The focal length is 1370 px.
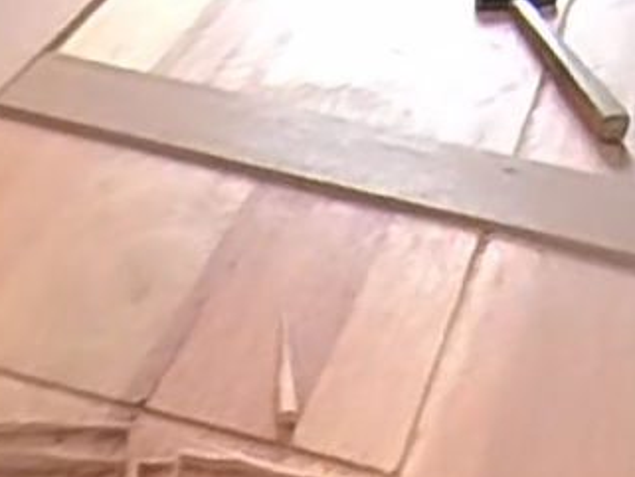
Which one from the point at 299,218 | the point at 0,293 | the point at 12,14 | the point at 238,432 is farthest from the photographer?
the point at 12,14

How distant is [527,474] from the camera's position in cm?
89.5

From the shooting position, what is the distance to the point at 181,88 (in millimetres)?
1244

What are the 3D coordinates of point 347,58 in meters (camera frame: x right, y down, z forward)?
(0.029, -0.173, 1.316)

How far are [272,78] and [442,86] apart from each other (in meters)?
0.161

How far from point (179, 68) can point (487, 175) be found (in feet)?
1.016

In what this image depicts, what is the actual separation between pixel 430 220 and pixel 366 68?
0.805 feet

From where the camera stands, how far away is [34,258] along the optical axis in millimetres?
1036

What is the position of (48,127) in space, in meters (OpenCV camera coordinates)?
(-0.232, -0.096, 1.186)

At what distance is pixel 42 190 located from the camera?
1112 mm

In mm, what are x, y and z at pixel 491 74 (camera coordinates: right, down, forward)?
(169, -160, 1325)

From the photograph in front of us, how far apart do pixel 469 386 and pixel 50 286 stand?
1.033ft

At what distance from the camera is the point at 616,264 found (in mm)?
1094

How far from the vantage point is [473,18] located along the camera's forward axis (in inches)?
55.71

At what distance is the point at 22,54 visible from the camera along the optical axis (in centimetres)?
125.5

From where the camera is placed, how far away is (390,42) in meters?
1.348

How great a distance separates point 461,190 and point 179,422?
0.358 metres

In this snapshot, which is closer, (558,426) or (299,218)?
(558,426)

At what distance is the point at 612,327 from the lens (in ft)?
3.381

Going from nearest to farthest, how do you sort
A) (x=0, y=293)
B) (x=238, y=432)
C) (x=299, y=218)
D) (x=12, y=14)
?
1. (x=238, y=432)
2. (x=0, y=293)
3. (x=299, y=218)
4. (x=12, y=14)

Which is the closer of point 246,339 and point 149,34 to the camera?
point 246,339

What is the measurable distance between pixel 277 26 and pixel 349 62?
0.089 metres
